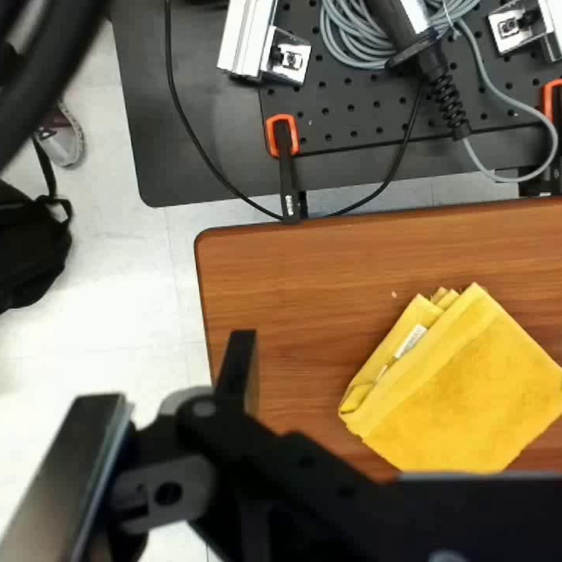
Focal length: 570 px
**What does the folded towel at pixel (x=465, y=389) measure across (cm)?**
That'd be about 18.8 cm.

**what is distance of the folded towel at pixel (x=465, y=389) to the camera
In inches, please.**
22.3 in, roughly.

